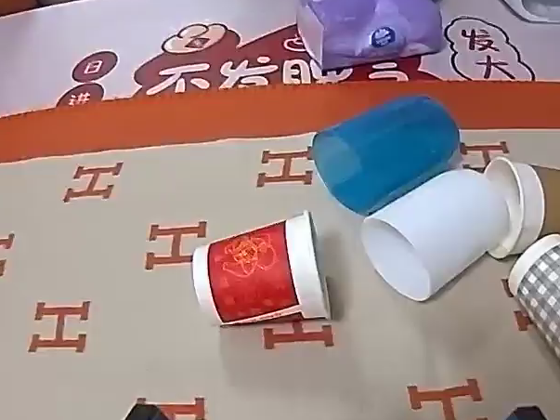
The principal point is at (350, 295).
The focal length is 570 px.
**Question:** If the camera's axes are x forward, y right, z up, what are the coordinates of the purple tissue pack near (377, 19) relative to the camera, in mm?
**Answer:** 569, 40, 253

